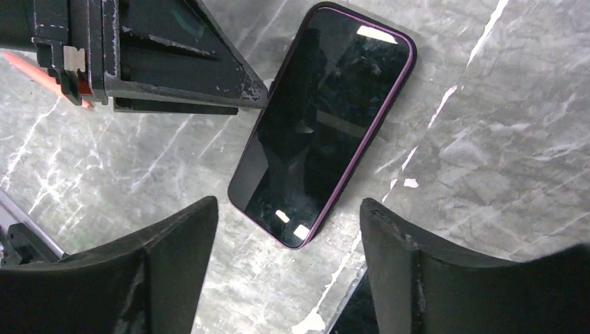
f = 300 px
Give me the range from the camera to the point at (x=204, y=210). In inches, please. Leave out the unit. -> 5.0
What distance is the point at (x=296, y=297) from the camera at (inches)? Leave out the unit. -> 9.0
closer to camera: the point at (x=76, y=207) or the point at (x=214, y=78)? -> point at (x=214, y=78)
how much farther is the point at (x=292, y=36) compared to the point at (x=229, y=51)
In inches, please. Leave out the unit. -> 2.0
What distance is the point at (x=21, y=287) from the camera at (inches)? Leave out the unit. -> 1.8
